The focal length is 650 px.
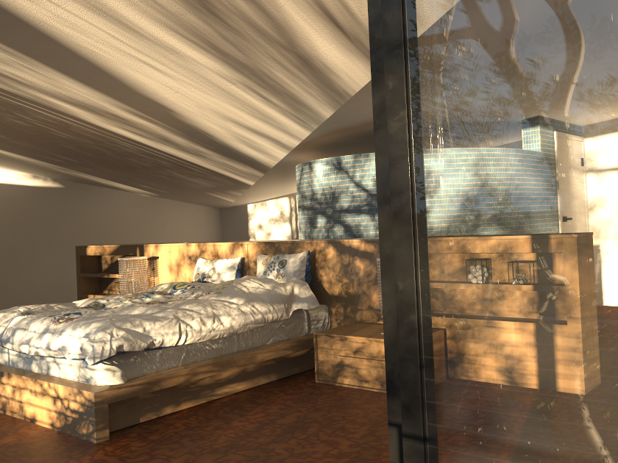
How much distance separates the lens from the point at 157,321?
4.02 m

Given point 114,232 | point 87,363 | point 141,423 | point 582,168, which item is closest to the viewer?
point 582,168

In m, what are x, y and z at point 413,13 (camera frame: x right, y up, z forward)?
(0.21, 0.43, 1.26)

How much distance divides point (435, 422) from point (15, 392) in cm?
359

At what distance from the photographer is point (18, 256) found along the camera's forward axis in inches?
355

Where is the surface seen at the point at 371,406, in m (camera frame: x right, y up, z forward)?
(0.38, -1.05, 3.92)

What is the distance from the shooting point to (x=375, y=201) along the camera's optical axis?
19.3 ft

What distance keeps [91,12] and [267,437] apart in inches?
99.6

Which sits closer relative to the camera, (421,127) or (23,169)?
(421,127)

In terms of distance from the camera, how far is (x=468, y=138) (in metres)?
1.19

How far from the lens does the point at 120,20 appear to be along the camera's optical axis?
375 centimetres

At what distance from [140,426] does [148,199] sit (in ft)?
23.4

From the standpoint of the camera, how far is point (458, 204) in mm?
1211

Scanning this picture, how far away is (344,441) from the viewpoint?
334 centimetres

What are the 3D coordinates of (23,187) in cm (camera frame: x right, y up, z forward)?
(-389, 61, 907)

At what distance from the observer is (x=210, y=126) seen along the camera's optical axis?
5988mm

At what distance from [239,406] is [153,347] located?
0.66 m

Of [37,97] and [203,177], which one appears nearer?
[37,97]

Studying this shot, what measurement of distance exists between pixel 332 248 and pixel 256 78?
1.46m

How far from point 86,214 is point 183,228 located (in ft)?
5.79

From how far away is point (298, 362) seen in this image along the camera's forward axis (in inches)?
192

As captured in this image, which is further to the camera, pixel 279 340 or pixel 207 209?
pixel 207 209

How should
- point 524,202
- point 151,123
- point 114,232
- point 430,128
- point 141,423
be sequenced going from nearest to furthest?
point 524,202 < point 430,128 < point 141,423 < point 151,123 < point 114,232
